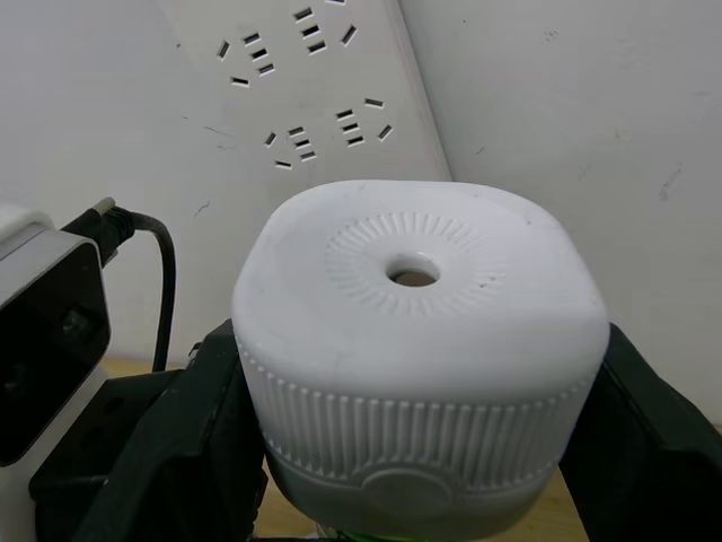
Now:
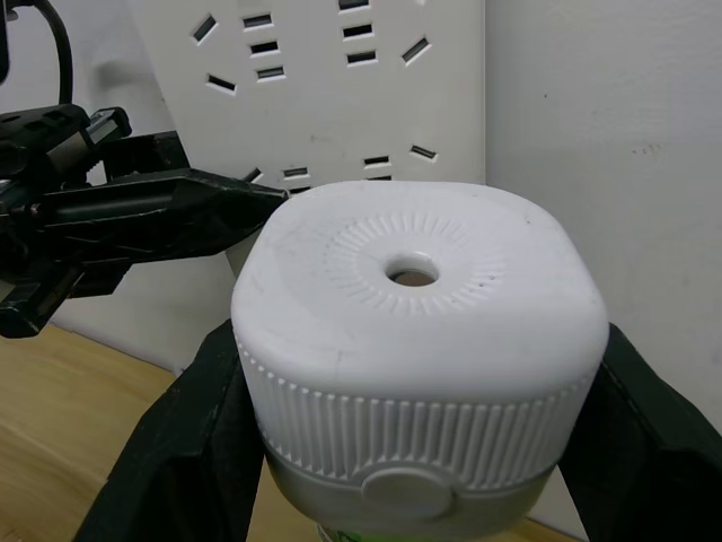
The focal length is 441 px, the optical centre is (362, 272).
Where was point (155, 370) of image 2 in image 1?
hidden
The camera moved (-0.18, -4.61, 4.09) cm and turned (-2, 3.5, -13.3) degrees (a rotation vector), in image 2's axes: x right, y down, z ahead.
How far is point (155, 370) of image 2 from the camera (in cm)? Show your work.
Same point in image 1: hidden, so can't triangulate
Depth by eye ≈ 40.6 cm
